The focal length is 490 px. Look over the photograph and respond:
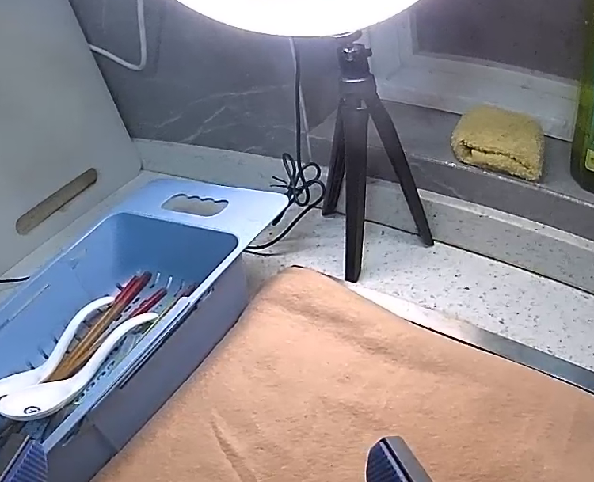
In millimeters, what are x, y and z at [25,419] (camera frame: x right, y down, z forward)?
(-215, 140, 330)

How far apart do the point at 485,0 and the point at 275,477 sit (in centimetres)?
49.2

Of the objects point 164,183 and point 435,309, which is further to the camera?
point 164,183

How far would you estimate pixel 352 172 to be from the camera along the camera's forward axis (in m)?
0.425

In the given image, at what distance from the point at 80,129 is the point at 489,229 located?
1.688 feet

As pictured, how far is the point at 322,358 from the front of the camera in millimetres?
344

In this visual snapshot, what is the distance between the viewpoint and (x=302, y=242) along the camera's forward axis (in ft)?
1.704

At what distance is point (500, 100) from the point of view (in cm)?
49.4

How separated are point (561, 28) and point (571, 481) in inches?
16.46

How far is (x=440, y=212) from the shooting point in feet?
1.560

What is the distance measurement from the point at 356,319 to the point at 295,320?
0.155ft

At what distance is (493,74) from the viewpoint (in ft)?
1.597

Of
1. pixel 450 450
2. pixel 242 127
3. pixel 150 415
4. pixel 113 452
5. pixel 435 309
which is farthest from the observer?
pixel 242 127

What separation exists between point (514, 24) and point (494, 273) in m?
0.264

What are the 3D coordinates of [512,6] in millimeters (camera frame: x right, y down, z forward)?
(235, -250, 441)

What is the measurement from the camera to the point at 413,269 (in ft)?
1.544

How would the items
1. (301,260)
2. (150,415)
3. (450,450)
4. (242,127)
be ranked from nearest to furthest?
(450,450), (150,415), (301,260), (242,127)

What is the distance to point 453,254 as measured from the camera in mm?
479

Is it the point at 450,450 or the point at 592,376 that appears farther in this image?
the point at 592,376

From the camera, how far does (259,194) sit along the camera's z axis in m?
0.441

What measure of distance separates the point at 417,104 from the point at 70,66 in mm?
439

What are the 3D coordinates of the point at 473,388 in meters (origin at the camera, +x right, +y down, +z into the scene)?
(0.123, 0.095, 0.309)

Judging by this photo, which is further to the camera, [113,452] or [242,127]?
[242,127]
